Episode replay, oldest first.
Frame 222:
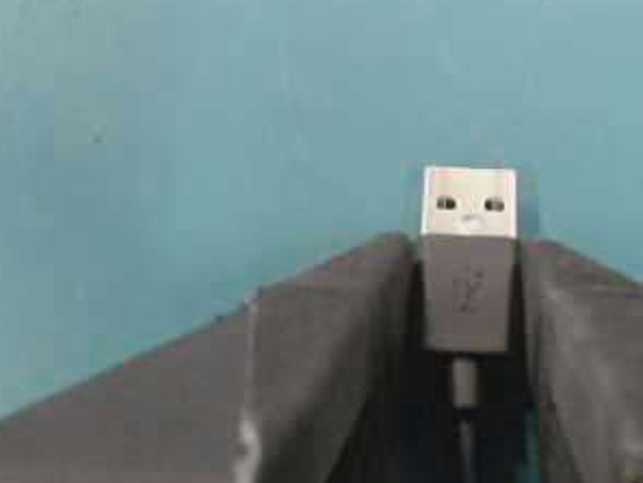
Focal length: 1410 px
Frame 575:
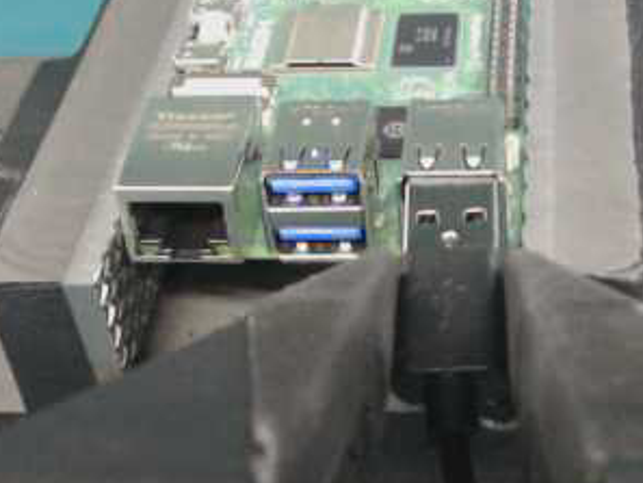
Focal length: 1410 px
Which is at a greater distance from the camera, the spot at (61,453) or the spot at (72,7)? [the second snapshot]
the spot at (72,7)
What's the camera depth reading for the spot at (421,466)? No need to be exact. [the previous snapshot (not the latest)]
6 inches
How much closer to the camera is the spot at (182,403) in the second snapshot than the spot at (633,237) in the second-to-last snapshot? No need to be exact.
2 inches
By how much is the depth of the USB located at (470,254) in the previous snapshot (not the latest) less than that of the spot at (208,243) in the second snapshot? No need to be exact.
1 inch
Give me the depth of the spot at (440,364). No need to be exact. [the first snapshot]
6 inches
